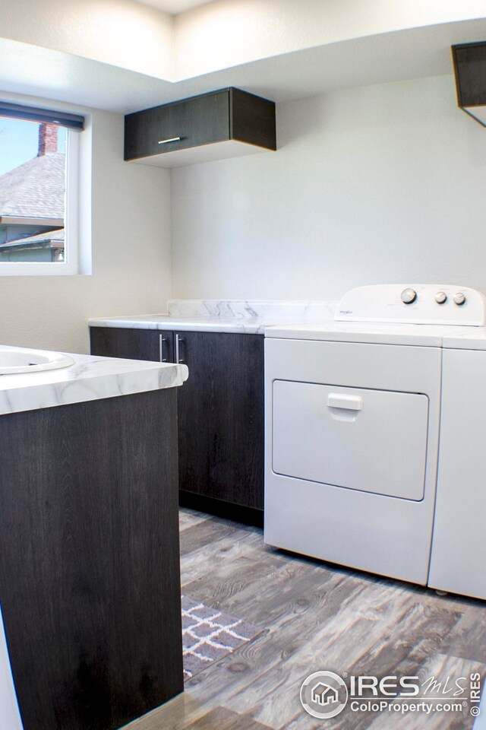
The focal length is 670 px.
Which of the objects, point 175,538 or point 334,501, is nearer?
point 175,538

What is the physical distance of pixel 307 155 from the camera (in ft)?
10.3

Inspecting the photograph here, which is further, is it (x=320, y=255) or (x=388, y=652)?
(x=320, y=255)

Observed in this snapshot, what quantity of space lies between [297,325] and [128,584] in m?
1.37

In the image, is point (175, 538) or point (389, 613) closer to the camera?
point (175, 538)

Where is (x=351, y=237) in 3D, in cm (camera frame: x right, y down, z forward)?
(50, -58, 302)

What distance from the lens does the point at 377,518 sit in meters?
2.28

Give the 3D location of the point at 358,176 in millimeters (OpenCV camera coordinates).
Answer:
(516, -843, 2984)

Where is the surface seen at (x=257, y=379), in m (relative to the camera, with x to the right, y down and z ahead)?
(0.06, 0.06, 2.71)

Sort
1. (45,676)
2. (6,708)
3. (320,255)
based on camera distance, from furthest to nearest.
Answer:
(320,255), (45,676), (6,708)

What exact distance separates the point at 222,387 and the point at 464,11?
63.8 inches

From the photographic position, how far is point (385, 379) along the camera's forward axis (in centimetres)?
222

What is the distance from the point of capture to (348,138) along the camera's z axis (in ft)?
9.84

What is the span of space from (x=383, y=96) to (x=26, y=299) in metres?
1.86

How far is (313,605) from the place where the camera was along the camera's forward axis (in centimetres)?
211

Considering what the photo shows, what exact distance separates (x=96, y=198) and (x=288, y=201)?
98 cm

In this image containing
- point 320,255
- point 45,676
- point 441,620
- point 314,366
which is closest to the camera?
point 45,676

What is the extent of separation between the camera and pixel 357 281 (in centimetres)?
302

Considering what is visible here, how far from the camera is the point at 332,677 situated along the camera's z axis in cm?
172

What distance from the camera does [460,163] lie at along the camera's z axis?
2686 mm

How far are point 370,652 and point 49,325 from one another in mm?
2146

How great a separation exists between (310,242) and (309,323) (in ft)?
1.81

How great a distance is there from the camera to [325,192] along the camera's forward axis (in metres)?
3.10
